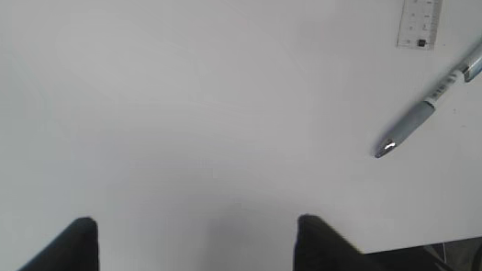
distance, fingertips to the blue pen at (426, 107) (centimetres) = 29.0
